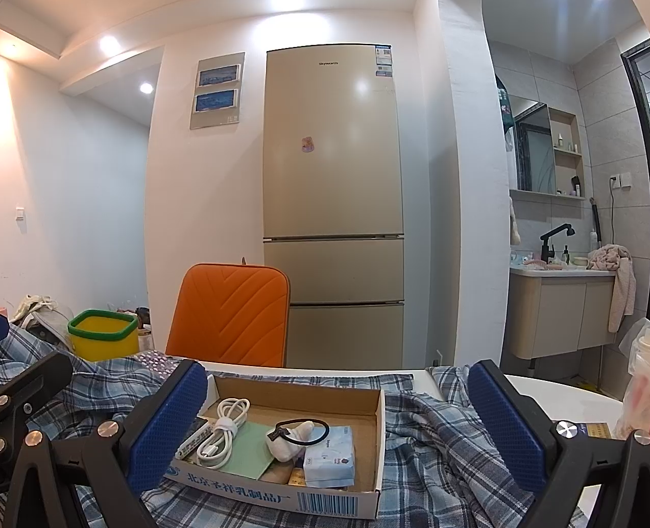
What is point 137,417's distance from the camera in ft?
0.222

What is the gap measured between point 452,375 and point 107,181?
3414 millimetres

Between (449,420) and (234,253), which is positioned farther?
(234,253)

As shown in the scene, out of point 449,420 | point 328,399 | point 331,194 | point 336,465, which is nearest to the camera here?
point 336,465

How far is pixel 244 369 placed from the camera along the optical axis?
20.97 inches

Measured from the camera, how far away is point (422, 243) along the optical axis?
1627 mm

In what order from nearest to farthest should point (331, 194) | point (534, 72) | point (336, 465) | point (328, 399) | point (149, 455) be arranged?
1. point (149, 455)
2. point (336, 465)
3. point (328, 399)
4. point (331, 194)
5. point (534, 72)

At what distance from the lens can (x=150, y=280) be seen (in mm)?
1742

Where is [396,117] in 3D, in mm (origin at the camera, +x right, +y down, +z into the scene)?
(268, -563, 1086)

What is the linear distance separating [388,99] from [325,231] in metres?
0.574

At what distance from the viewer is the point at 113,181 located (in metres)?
2.668

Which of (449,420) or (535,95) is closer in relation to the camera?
(449,420)

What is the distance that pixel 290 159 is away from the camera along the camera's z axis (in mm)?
1120

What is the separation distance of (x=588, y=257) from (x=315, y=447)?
1859mm

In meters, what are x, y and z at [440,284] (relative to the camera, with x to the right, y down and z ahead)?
(0.555, 0.098, 1.433)

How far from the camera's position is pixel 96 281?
2.539m

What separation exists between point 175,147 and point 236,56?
68.1cm

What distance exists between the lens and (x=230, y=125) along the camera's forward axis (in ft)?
5.330

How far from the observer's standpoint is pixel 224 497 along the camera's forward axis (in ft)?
0.722

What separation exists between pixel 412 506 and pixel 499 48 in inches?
91.87

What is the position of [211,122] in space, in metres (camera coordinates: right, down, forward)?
(-0.676, -0.833, 1.630)

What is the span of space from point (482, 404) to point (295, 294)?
3.563 feet

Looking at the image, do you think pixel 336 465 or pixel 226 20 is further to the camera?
pixel 226 20
